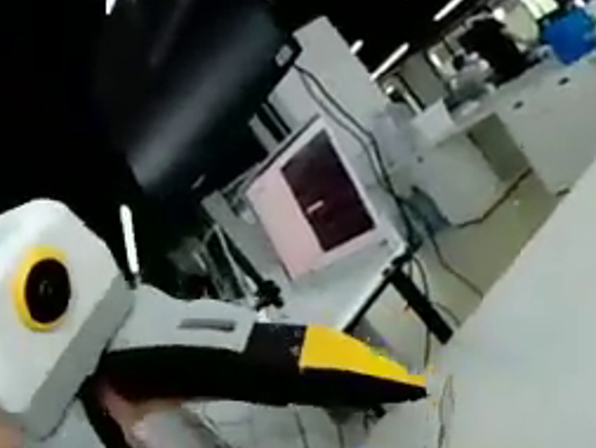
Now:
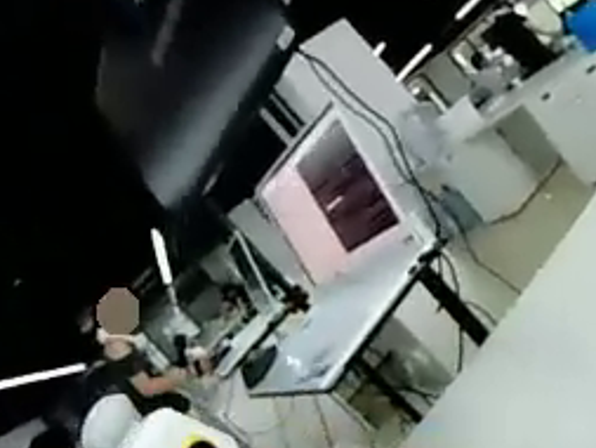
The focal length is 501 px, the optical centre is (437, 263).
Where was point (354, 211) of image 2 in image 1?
[333, 214]
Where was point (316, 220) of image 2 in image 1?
[296, 221]
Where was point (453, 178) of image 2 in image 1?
[423, 179]
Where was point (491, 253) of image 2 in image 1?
[456, 256]
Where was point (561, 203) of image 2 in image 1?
[526, 211]
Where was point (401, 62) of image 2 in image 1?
[377, 60]
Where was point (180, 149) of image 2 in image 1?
[170, 147]
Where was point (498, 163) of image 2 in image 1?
[467, 168]
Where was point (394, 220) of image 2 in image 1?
[370, 224]
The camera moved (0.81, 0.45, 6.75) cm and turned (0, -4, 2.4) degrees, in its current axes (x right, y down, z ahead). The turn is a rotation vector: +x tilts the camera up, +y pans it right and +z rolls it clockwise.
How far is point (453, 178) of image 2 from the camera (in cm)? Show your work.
In image 1: (423, 179)
Lens distortion: small
Without the rotation = (423, 179) rotated by (0, 4, -2.4) degrees = (454, 179)
Disparity in x = 454 - 453 = 1 px, too small to triangulate
Depth by eye ≈ 390.8 cm
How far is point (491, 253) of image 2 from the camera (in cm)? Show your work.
In image 1: (456, 256)
Lens distortion: small
Without the rotation = (456, 256) rotated by (0, 4, -2.4) degrees = (491, 254)
Disparity in y = 254 - 253 = 1 px, too small to triangulate
Depth by eye ≈ 343.5 cm
